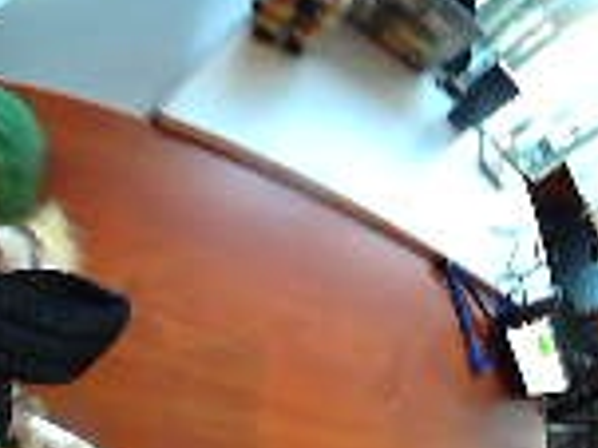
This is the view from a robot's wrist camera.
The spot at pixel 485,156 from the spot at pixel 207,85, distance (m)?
0.528 m
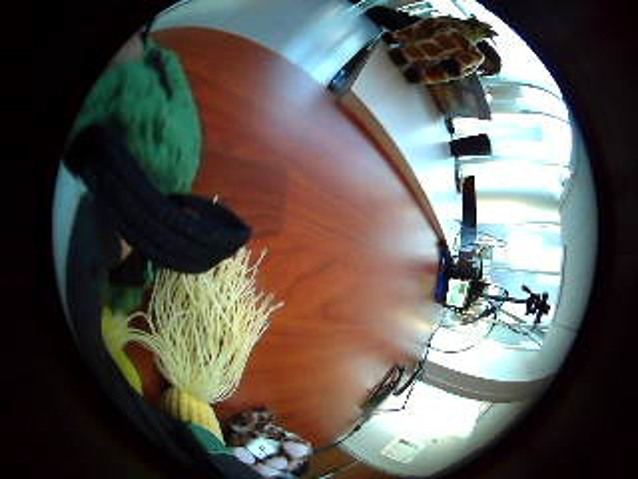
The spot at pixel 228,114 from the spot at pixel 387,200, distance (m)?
0.153 m
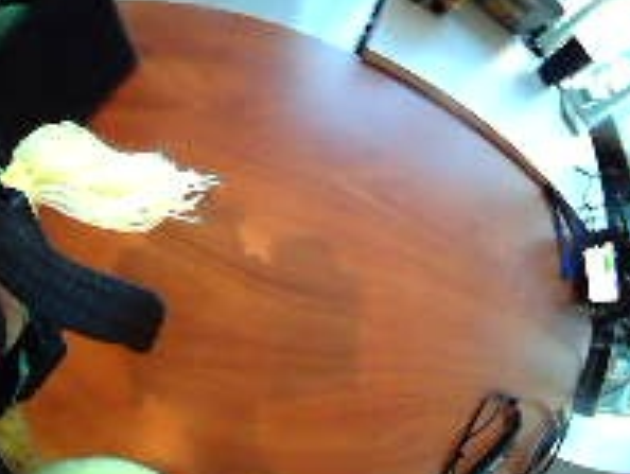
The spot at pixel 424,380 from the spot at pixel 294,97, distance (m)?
0.309 m
